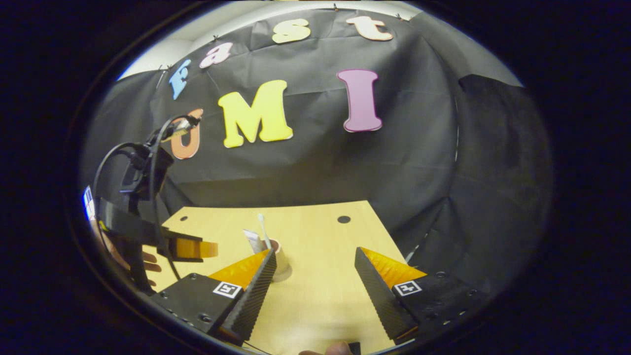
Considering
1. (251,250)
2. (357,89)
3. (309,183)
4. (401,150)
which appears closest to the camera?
(251,250)

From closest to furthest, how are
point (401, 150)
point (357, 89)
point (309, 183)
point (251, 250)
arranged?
point (251, 250) → point (357, 89) → point (401, 150) → point (309, 183)

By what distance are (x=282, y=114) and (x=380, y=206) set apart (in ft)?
2.19

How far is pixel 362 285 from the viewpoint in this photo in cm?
30.7

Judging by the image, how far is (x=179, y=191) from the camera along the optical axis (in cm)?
69.7

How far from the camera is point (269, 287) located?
30.9cm

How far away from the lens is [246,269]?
9.8 centimetres

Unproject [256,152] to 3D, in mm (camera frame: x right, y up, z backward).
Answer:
(-267, 155, -667)

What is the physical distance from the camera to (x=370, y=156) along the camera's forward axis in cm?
63.9

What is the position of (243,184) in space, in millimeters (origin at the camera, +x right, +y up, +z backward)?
(-348, -9, -705)

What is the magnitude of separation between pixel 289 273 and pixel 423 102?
883 millimetres

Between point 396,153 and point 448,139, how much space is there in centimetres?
28.7

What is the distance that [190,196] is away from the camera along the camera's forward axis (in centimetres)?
71.0

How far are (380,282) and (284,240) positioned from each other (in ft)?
1.55

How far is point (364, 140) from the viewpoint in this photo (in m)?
0.61

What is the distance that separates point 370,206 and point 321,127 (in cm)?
48.9

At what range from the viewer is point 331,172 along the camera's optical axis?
695mm

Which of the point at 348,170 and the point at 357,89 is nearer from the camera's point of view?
the point at 357,89

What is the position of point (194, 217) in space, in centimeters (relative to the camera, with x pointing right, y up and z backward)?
(-61.5, -19.9, -61.2)

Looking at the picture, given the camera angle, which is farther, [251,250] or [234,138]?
[234,138]

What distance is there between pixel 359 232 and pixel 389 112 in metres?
0.55

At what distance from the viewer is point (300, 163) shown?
67.9cm
